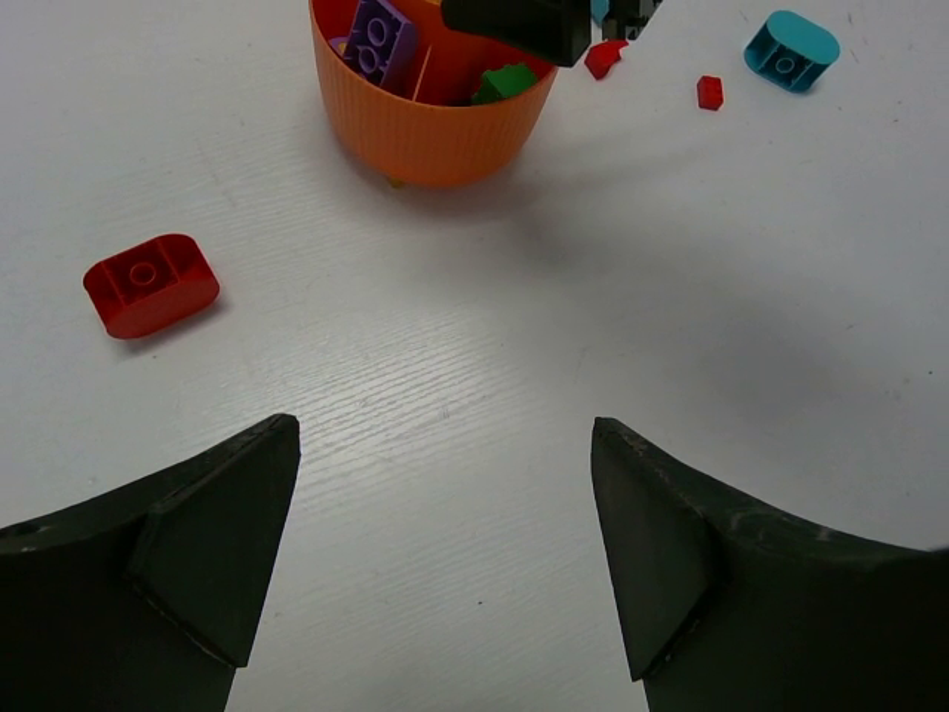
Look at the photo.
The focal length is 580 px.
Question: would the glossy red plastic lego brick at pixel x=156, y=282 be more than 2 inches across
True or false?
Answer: true

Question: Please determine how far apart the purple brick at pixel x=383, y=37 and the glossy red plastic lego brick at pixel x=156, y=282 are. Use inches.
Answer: 7.1

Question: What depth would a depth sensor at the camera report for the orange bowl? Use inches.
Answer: 12.9

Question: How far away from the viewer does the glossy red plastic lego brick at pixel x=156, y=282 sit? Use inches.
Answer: 12.3

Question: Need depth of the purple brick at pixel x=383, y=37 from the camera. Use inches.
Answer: 12.3

